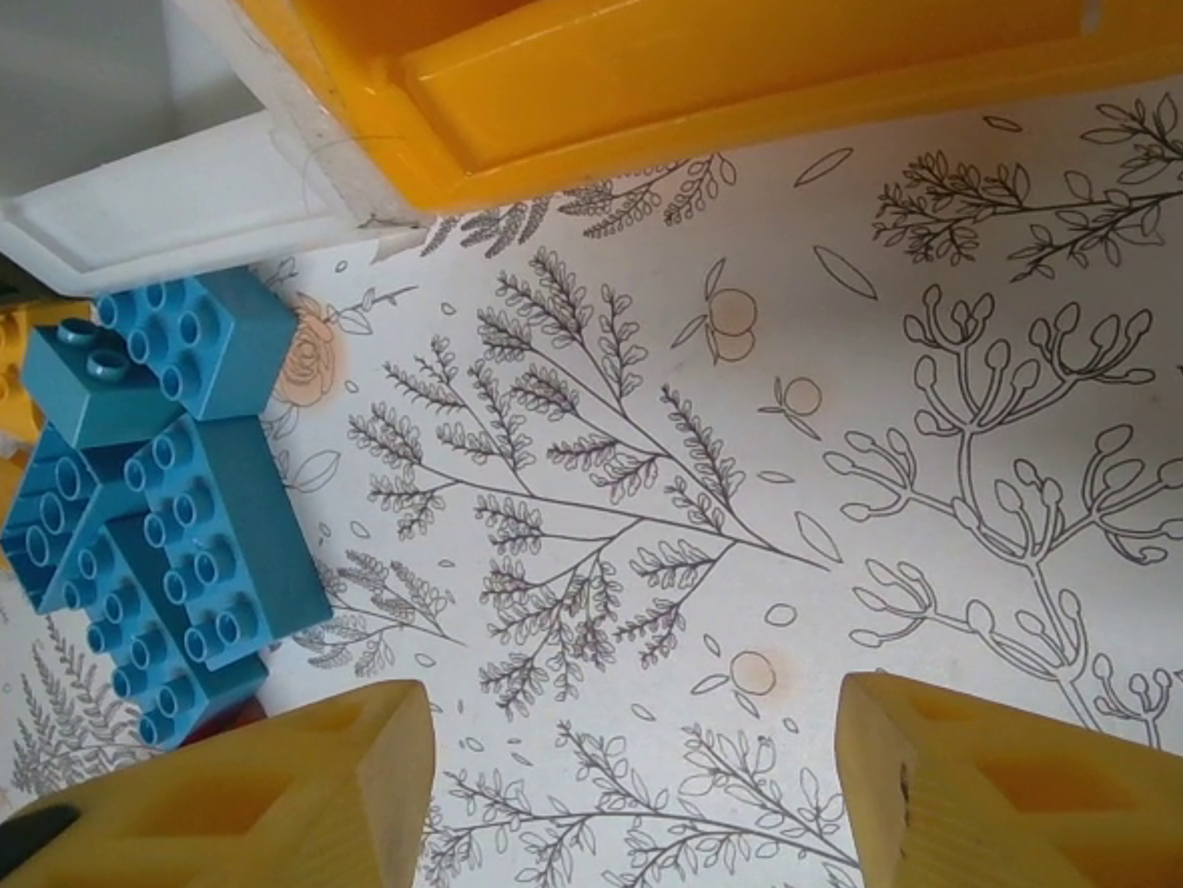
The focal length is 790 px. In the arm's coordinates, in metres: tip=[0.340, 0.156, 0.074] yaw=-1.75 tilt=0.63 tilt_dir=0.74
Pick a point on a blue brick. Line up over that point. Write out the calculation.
Blue brick: pixel (211, 333)
Going straight down, the gripper lands at: (795, 583)
Error right in the picture ~ -0.138 m
Error up in the picture ~ 0.050 m
Picture right, in the arm's axes = (cos(yaw), sin(yaw)) = (cos(-1.75), sin(-1.75)) = (-0.178, -0.984)
Picture up, in the arm's axes = (-sin(yaw), cos(yaw)) = (0.984, -0.178)
Move = error right * picture right + error up * picture up = -0.138 * (-0.178, -0.984) + 0.050 * (0.984, -0.178) = (0.074, 0.127) m
New position = tip + move = (0.340, 0.156) + (0.074, 0.127) = (0.414, 0.283) m
Distance to move = sqrt(0.074**2 + 0.127**2) = 0.147 m
Lined up before moving (within 0.02 m)? 0.147 >= 0.02, so no
